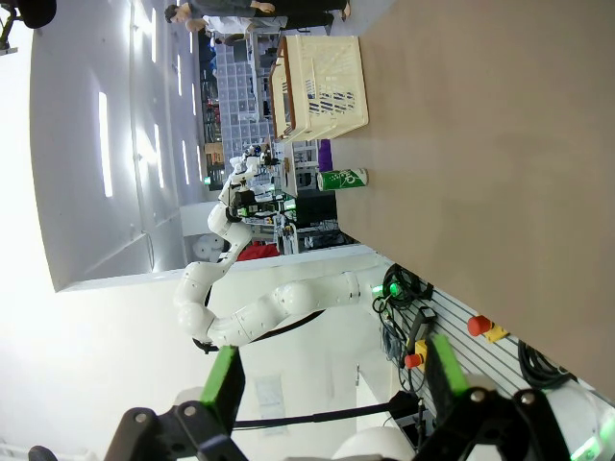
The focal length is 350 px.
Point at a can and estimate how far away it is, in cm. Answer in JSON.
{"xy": [341, 180], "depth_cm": 93.7}
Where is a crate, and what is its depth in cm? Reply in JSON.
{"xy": [323, 86], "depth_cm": 82.9}
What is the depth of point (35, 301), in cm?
179.9
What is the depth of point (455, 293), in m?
0.587
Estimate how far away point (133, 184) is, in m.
3.587
